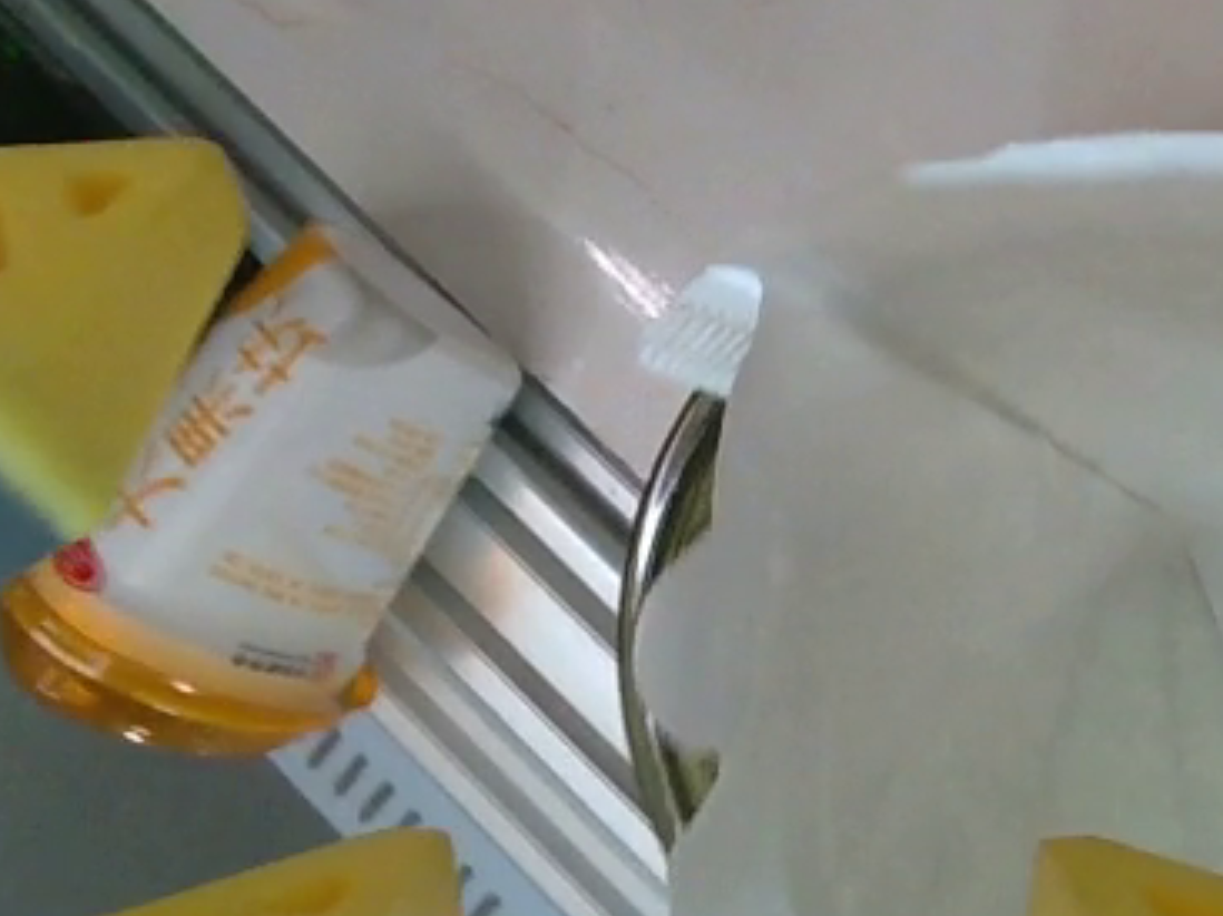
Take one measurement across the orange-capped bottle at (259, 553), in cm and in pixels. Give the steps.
Actual size ≈ 12.0 cm
Edge pixels: (116, 734), (453, 310)
Apparent size = √((453 − 116)² + (734 − 310)²) = 542 px
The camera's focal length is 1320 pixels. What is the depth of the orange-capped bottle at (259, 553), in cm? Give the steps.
Depth = focal length × actual size ÷ apparent size = 1320 × 12.0 ÷ 542 = 29.2 cm
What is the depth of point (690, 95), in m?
0.303
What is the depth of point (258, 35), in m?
0.341
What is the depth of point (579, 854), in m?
0.357
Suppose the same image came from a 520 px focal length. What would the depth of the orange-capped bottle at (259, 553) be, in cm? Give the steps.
Depth = focal length × actual size ÷ apparent size = 520 × 12.0 ÷ 542 = 11.5 cm
